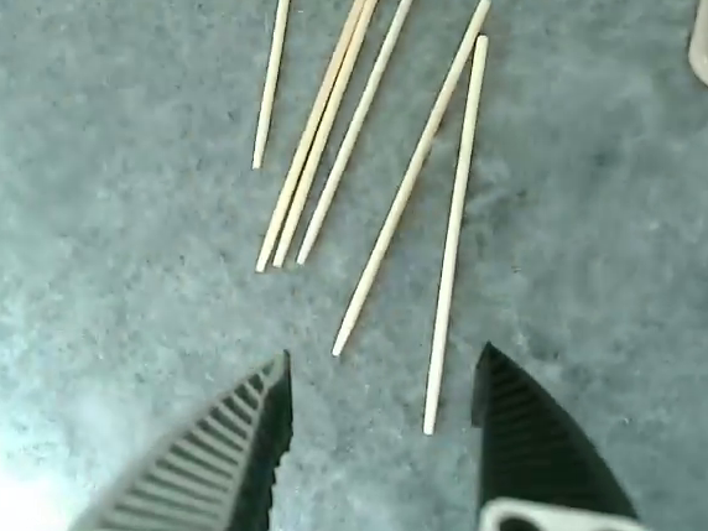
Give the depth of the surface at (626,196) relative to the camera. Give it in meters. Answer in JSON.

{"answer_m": 0.235}

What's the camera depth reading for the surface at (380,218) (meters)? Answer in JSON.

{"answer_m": 0.251}

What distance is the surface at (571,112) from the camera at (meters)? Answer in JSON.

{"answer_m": 0.237}

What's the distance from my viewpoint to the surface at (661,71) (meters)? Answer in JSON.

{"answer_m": 0.232}

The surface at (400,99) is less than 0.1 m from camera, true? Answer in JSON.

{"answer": false}

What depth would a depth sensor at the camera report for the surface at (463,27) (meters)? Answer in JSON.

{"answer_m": 0.246}

